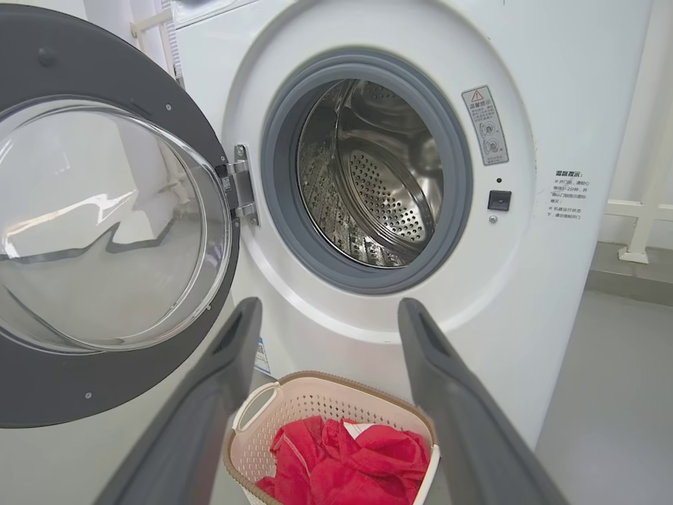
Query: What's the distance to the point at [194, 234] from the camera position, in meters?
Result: around 0.534 meters
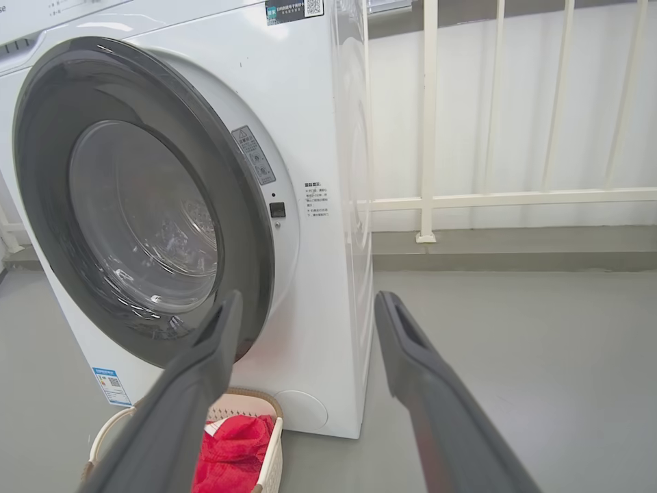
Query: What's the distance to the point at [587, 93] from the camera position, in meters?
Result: around 1.228 meters
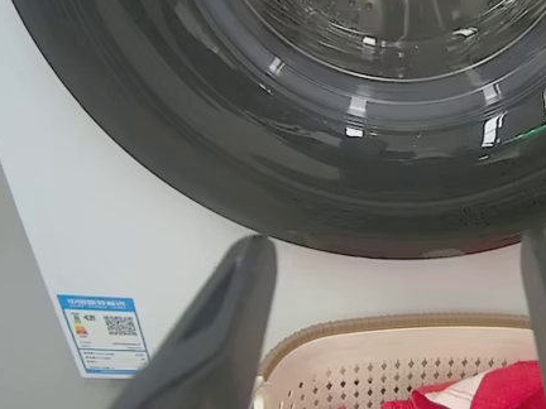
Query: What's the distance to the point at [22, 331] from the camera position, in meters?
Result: around 0.793 meters
